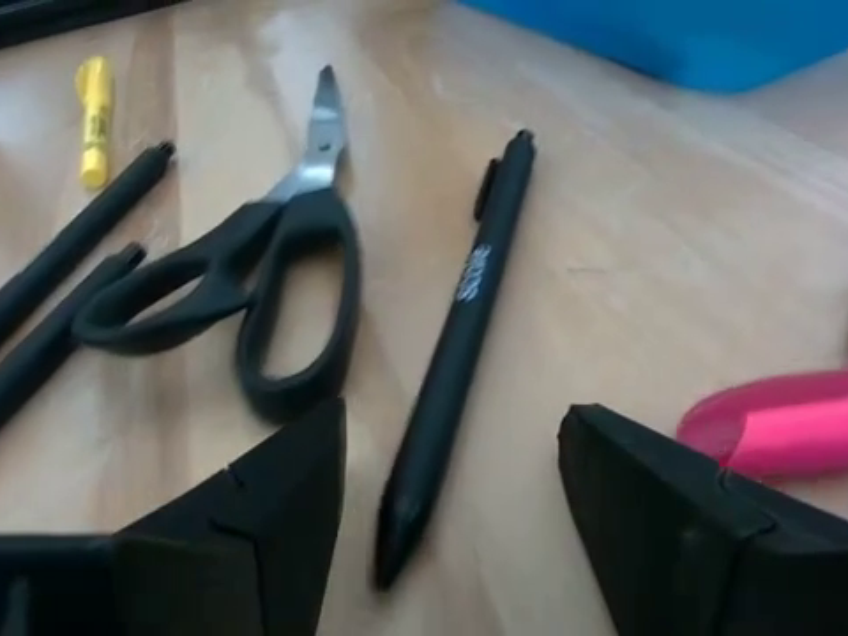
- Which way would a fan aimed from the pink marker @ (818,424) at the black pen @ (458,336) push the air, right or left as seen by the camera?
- Left
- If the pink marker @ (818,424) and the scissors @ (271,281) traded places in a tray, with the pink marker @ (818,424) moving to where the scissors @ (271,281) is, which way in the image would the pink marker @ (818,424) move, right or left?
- Left
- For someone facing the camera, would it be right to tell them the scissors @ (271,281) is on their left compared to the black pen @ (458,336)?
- No
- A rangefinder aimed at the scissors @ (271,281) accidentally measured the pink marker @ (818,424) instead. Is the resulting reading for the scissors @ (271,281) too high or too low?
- Too low
